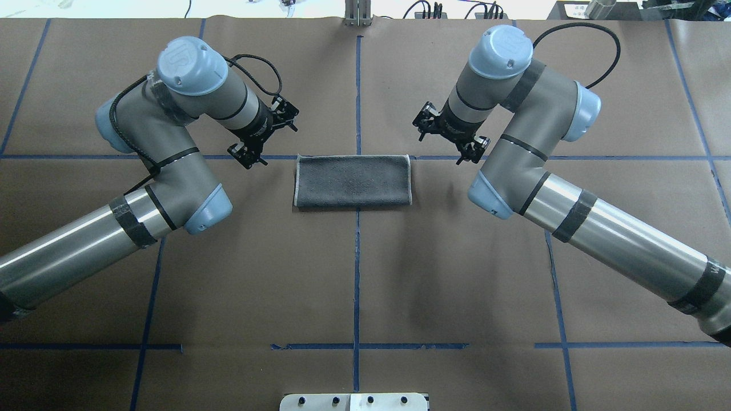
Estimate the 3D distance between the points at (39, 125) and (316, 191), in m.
0.66
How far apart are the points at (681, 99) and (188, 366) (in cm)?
123.8
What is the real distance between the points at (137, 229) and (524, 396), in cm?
70.2
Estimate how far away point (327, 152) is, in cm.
90.0
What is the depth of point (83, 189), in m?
0.86
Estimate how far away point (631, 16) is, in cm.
107.8
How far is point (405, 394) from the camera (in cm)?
71.4
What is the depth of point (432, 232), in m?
0.84
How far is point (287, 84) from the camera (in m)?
0.96
